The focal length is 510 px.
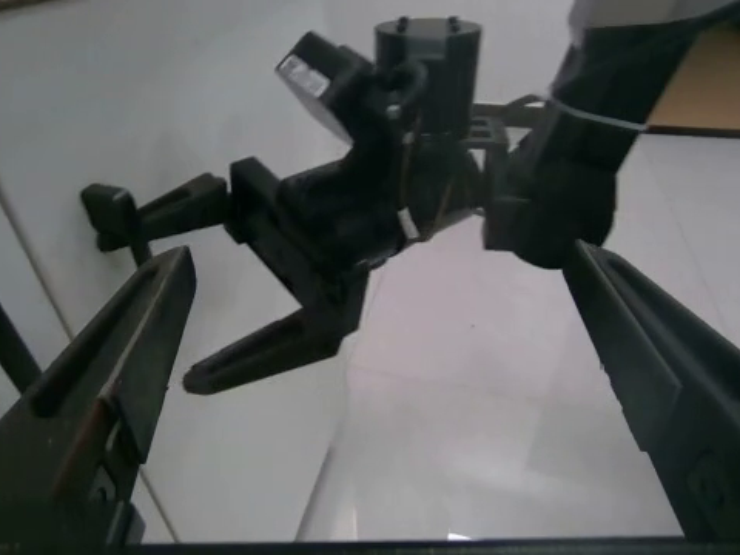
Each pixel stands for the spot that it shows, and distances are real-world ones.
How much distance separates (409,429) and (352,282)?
0.729 m

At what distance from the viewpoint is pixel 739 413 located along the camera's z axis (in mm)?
77

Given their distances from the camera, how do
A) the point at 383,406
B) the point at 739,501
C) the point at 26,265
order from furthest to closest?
1. the point at 383,406
2. the point at 26,265
3. the point at 739,501

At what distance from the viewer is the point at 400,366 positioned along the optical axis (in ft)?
3.466

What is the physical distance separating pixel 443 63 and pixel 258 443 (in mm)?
434

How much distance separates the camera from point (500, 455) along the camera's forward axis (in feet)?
2.947

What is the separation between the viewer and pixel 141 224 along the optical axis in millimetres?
246

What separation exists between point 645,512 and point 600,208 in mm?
753

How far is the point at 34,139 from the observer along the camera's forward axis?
216 mm

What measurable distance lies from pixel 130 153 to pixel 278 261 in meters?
0.106

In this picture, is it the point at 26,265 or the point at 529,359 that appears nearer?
the point at 26,265

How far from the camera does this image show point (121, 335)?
3.64 inches

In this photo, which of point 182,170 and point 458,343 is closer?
point 182,170

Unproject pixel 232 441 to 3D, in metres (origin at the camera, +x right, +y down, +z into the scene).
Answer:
(-0.132, 0.156, 0.469)

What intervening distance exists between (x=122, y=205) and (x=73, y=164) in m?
0.035

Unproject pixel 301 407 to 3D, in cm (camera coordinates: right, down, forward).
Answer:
(-9.3, 17.2, 66.0)

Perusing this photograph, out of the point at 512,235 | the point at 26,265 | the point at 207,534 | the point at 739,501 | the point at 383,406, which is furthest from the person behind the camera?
the point at 383,406

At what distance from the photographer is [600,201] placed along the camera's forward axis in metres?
0.282

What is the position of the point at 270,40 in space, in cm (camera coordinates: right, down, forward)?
(-8.8, -20.6, 43.4)

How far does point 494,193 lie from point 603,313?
0.195 metres

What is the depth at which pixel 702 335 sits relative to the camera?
3.66 inches

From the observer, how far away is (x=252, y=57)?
15.96 inches

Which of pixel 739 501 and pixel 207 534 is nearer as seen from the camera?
pixel 739 501
